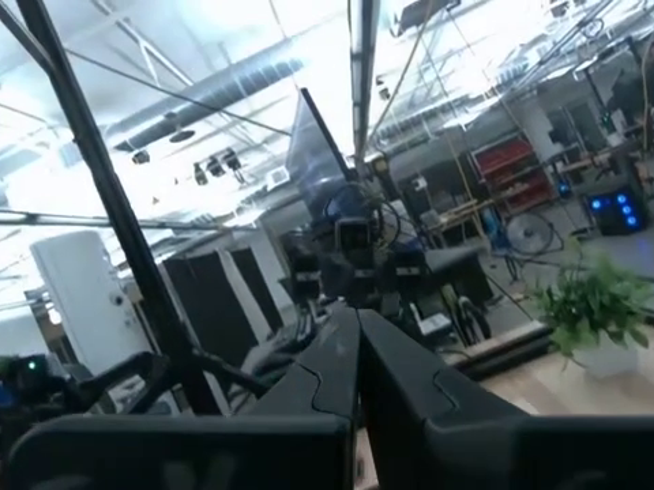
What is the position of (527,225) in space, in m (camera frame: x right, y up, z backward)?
(1.876, 0.184, -4.198)

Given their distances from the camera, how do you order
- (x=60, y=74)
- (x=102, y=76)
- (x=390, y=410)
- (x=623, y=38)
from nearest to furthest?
(x=390, y=410), (x=60, y=74), (x=102, y=76), (x=623, y=38)

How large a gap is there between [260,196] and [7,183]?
2.228 meters

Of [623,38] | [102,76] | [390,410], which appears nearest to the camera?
[390,410]

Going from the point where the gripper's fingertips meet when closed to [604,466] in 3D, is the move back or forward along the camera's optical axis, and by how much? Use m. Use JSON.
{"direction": "back", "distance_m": 0.071}

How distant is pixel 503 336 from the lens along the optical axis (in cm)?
85.6

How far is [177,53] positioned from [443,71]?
8.087ft

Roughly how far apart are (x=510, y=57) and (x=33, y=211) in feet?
14.978

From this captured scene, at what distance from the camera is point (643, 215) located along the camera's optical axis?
3873mm

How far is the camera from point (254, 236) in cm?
451.7

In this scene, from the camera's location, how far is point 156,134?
12.020 feet

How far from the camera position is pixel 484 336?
1.626 m

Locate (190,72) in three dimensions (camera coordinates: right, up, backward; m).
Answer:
(-1.095, 1.374, -3.501)

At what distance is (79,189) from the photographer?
3.932 metres

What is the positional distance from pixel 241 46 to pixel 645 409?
3588mm

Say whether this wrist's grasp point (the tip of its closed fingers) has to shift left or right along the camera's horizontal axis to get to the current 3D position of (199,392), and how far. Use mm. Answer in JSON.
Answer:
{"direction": "left", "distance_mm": 236}

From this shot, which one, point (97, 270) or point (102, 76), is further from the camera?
point (97, 270)

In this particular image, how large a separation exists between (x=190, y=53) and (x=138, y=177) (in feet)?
5.059

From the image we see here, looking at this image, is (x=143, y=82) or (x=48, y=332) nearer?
(x=143, y=82)

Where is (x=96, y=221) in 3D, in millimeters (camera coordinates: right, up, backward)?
(-2166, 223, -4074)

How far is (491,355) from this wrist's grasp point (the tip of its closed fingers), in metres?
0.749

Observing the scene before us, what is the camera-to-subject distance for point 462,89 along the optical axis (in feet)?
14.056

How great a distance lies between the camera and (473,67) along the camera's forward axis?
13.941 ft

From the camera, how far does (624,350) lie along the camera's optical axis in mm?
564

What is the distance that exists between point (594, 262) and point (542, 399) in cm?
19.8

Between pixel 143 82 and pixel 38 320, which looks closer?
pixel 143 82

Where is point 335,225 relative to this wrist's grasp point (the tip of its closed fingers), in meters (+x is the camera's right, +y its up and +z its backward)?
(0.005, 0.048, -0.548)
